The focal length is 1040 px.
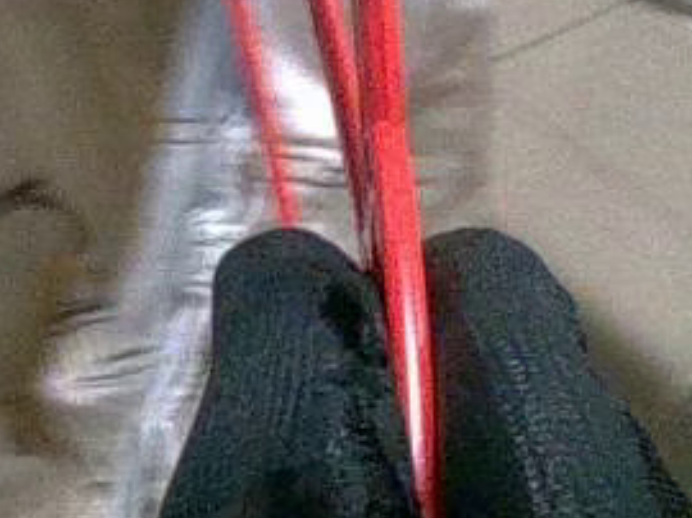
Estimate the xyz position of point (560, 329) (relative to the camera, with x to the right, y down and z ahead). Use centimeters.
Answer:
(1.6, 0.5, 7.7)

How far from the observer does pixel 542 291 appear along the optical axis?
8.1 cm

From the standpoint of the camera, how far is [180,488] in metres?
0.066

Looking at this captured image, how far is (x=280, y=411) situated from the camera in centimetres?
6.6

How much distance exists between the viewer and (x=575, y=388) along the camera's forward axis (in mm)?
71

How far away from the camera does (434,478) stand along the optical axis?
6.9 cm

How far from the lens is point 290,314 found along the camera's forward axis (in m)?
0.075

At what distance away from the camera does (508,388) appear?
69 mm

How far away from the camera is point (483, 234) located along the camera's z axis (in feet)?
0.284

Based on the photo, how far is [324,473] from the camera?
0.201 ft

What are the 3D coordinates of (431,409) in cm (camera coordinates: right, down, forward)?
(0.6, 1.0, 7.3)

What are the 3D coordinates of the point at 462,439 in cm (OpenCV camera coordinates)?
(0.8, 1.2, 6.9)
